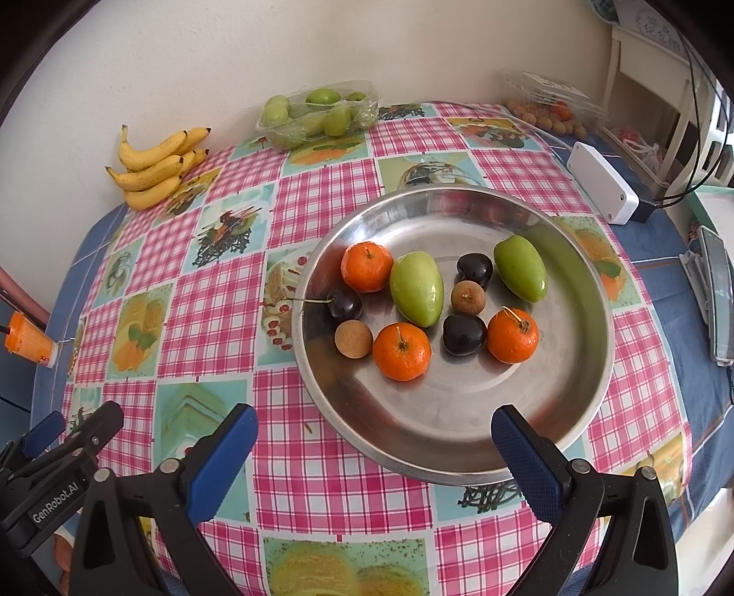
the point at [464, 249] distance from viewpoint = 22.9 cm
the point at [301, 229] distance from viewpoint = 26.9 cm
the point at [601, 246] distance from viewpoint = 21.4 cm
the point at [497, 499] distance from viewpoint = 14.2 cm
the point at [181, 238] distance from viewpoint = 30.5 cm
